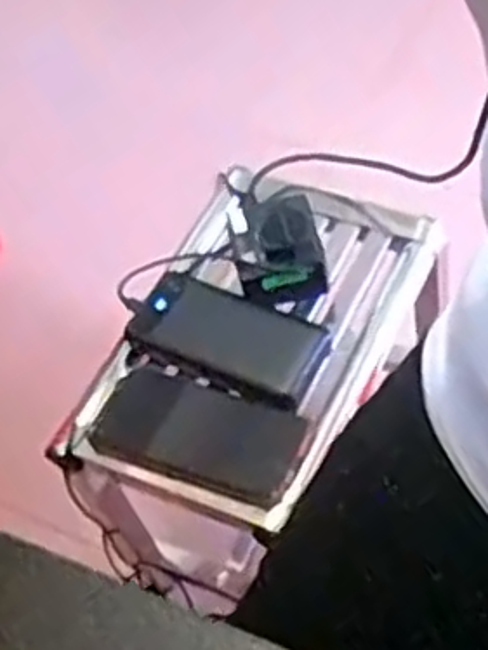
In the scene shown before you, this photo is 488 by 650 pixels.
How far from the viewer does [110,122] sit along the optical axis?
1.383 m

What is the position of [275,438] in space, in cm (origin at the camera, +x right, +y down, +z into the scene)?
(2.4, 8.6, 76.7)

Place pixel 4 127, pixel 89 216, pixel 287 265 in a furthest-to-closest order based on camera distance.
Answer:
1. pixel 89 216
2. pixel 4 127
3. pixel 287 265

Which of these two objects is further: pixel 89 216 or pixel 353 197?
pixel 89 216

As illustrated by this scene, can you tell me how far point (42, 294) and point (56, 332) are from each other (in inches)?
2.15

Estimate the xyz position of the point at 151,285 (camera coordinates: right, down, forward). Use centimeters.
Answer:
(-7.5, -3.2, 86.1)

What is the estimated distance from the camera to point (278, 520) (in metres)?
0.735

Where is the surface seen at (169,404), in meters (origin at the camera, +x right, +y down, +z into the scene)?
(-0.057, 0.061, 0.797)

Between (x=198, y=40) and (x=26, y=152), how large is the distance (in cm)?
28.7

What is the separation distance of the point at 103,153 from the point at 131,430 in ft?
2.274

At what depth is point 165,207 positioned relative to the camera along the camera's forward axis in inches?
58.33

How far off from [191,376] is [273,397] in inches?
2.71

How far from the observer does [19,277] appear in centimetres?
136.0

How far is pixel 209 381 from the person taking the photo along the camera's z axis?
0.803m

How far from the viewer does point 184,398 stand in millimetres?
797

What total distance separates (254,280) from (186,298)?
58mm

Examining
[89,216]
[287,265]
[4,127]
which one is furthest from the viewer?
[89,216]

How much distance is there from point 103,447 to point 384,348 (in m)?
0.234

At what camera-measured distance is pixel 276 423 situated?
774mm

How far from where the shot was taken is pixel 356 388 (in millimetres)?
801

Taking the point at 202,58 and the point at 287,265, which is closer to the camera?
the point at 287,265

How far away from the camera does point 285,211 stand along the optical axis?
81.0 cm

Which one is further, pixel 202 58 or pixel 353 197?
pixel 202 58
